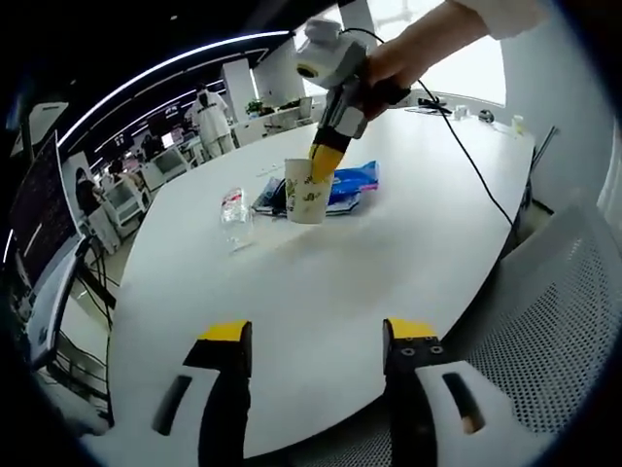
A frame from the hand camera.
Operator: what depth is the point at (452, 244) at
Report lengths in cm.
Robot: I'd estimate 23.9 cm.
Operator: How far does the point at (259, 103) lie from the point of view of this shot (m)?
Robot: About 3.153 m.
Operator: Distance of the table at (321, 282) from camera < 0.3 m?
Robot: Yes
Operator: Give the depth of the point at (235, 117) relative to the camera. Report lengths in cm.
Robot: Close to 483.9 cm.
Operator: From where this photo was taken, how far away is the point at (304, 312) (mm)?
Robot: About 211 mm from the camera.
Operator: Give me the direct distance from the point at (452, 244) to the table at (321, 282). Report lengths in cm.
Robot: Somewhere around 18.8 cm.
